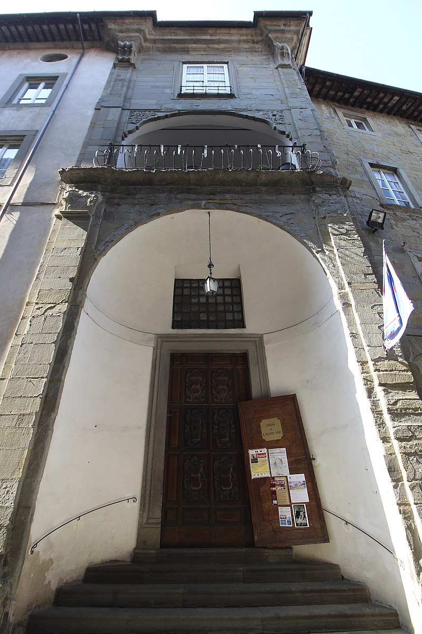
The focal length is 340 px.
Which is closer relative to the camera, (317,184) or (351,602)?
(351,602)

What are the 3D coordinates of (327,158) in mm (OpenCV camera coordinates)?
(2385, -3251, 6910)

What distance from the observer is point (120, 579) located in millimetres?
4008

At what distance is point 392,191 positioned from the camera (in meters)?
8.00

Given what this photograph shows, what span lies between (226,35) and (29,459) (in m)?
12.5

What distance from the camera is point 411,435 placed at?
3635 mm

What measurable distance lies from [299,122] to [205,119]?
7.47 feet

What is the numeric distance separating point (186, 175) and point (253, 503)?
18.3ft

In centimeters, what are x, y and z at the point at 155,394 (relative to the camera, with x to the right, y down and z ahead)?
(-93, 130, 569)

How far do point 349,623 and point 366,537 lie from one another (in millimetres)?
915

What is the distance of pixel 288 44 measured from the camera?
33.5ft

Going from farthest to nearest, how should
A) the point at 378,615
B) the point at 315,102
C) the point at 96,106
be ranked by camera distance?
the point at 315,102 > the point at 96,106 > the point at 378,615

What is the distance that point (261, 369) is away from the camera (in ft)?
19.6

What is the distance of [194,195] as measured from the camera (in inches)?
241

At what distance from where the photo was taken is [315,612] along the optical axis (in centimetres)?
332

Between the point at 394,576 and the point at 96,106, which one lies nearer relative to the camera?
the point at 394,576

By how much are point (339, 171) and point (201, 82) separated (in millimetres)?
4750

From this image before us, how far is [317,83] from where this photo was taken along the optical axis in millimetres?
10180

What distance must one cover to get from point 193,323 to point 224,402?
5.54ft

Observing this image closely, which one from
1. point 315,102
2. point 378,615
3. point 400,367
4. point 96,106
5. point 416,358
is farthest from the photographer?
point 315,102

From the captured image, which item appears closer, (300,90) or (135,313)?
(135,313)

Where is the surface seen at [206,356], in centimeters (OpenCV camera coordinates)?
(-8, 74, 637)

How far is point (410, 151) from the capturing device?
31.1 feet
